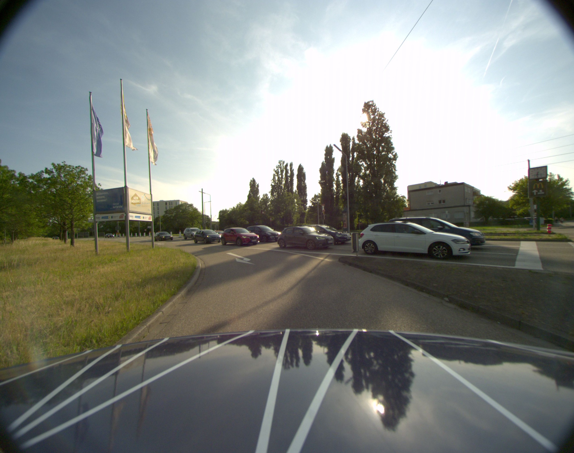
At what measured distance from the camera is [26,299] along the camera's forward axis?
4.86 meters

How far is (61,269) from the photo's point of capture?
835 centimetres

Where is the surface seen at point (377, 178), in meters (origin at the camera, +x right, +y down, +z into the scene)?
(19.28, -10.90, 43.76)

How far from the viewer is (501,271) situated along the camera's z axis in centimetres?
601

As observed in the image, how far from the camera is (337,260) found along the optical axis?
891 centimetres

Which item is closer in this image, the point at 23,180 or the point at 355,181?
the point at 23,180

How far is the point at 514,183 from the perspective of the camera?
4096cm

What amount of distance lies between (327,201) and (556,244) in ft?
169

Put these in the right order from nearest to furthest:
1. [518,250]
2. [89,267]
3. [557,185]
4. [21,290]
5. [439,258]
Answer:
[21,290] → [439,258] → [89,267] → [518,250] → [557,185]

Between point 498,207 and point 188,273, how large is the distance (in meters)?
58.7

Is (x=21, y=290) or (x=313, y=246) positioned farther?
(x=313, y=246)

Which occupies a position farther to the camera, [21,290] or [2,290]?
[21,290]

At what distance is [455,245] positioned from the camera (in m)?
7.17

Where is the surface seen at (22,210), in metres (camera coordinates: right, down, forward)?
(-27.84, -1.87, 21.11)

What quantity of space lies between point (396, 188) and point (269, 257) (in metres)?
44.3

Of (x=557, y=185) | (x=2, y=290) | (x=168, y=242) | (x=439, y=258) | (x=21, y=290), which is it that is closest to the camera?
(x=2, y=290)

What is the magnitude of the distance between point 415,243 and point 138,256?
14.8 metres

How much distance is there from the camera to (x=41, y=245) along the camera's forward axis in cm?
2339

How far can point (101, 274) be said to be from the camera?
7436 mm

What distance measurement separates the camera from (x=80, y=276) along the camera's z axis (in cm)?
723

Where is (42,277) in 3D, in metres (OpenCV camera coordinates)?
(-8.52, 1.68, 6.99)

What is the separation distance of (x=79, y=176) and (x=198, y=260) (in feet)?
76.4

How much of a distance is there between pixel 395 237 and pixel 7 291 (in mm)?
12103
